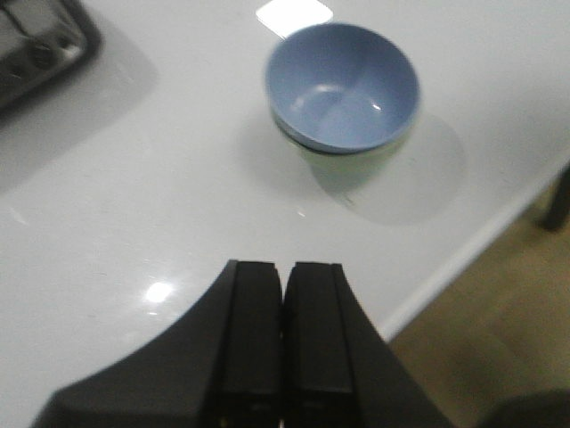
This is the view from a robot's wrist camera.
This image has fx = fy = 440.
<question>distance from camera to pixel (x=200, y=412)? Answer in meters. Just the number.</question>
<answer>0.061</answer>
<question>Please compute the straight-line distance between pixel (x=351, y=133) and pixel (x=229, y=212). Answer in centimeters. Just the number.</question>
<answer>13.7</answer>
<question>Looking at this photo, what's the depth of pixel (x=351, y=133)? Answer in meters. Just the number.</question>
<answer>0.414</answer>
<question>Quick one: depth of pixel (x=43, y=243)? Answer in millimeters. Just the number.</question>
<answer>420</answer>
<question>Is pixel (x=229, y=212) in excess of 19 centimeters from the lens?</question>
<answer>yes</answer>
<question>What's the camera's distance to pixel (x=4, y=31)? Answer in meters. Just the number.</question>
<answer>0.466</answer>
